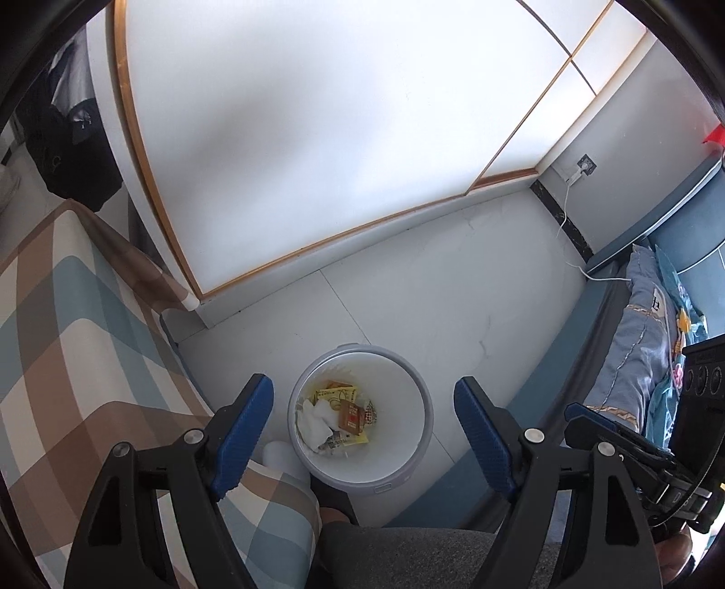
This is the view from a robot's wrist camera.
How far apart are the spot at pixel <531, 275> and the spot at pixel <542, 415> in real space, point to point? 0.625 m
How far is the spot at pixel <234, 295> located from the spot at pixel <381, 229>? 0.376 m
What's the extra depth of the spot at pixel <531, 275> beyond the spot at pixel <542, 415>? 0.456 m
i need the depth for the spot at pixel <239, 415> 0.080 m
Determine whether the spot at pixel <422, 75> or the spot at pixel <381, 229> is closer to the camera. the spot at pixel <422, 75>
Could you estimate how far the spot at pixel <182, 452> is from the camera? 0.060 m
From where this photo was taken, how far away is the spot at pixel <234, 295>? 0.498 m
